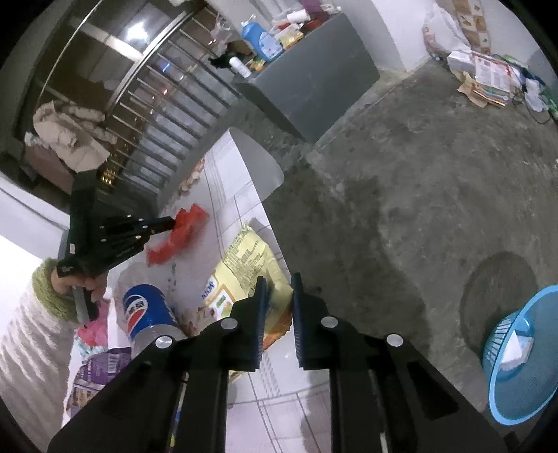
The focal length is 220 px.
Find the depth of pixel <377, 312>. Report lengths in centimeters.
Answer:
51.2
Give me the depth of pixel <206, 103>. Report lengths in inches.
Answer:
71.1
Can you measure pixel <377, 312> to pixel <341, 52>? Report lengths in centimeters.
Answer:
98.6
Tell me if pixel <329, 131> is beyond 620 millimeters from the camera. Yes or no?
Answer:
Yes.
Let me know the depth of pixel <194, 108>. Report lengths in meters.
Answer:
1.799
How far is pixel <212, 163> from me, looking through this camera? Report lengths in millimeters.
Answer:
286
